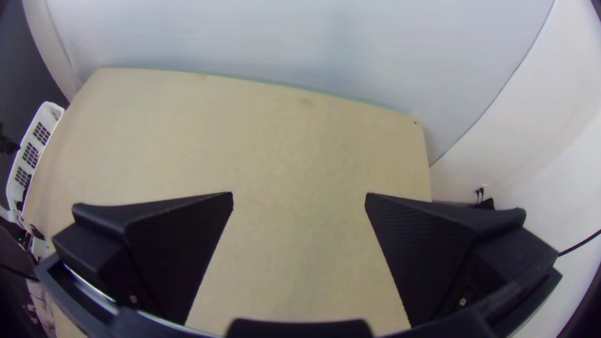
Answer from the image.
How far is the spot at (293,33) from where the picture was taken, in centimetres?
46.5 centimetres
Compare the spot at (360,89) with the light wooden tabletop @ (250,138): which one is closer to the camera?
The light wooden tabletop @ (250,138)
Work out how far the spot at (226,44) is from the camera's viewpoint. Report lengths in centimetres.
50.9 centimetres
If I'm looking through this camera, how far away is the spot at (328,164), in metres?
0.421 metres
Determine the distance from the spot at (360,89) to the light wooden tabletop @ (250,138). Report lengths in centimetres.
33.6 centimetres
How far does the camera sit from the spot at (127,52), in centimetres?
53.2 centimetres
